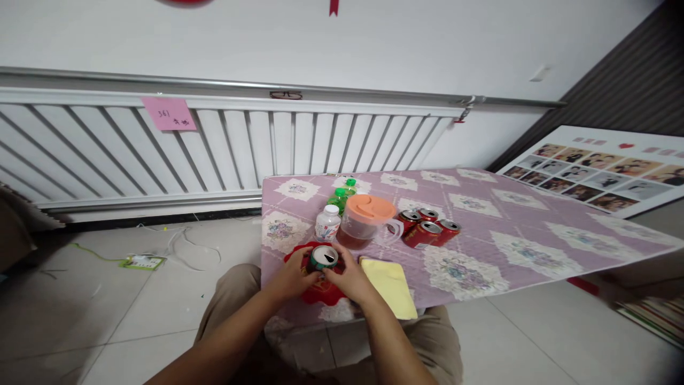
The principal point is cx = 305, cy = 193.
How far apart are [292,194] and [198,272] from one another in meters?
0.791

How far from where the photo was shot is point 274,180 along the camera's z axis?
35.53 inches

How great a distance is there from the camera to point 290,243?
53.2 cm

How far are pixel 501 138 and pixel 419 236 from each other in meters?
1.725

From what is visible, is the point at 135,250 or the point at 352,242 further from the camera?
the point at 135,250

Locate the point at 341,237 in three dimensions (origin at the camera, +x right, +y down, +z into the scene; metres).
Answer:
(0.111, 0.180, 0.516)

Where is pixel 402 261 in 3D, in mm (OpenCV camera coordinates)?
(286, 264, 492)

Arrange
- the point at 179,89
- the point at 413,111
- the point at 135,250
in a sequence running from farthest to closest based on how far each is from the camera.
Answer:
the point at 135,250 > the point at 413,111 > the point at 179,89

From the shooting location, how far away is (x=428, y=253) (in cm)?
52.2

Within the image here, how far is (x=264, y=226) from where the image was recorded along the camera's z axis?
599 mm

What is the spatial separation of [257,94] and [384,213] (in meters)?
0.750

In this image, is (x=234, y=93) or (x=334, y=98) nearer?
(x=234, y=93)

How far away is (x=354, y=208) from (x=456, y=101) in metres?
1.091

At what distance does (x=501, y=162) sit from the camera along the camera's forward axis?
4.287ft

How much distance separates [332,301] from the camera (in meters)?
0.358

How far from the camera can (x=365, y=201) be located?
17.91 inches

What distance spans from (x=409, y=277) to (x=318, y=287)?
9.82 inches

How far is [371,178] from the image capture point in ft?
3.195

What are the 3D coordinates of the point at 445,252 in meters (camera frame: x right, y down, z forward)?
(0.444, 0.247, 0.531)

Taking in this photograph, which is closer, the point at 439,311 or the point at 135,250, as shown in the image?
the point at 439,311

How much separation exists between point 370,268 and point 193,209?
1076mm

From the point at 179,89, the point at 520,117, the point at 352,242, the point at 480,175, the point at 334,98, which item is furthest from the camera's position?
the point at 520,117

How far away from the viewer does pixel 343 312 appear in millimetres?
368
